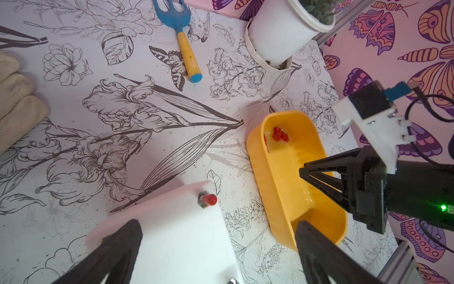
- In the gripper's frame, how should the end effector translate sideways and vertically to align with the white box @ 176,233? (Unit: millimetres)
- Left by 37 mm, down by 44 mm.
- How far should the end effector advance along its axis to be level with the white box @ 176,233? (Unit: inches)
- Roughly 1.1 in.
